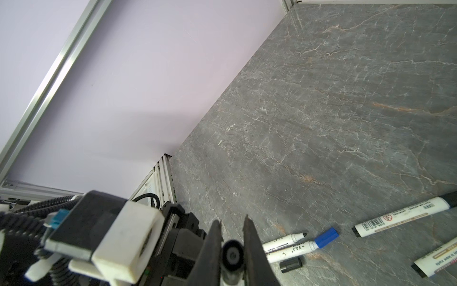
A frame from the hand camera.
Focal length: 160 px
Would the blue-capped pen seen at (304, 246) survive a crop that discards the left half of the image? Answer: yes
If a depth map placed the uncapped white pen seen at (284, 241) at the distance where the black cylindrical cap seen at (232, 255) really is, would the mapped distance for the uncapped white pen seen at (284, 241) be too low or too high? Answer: too low
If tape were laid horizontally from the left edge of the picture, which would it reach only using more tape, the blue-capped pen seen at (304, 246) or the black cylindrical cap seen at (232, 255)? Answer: the blue-capped pen
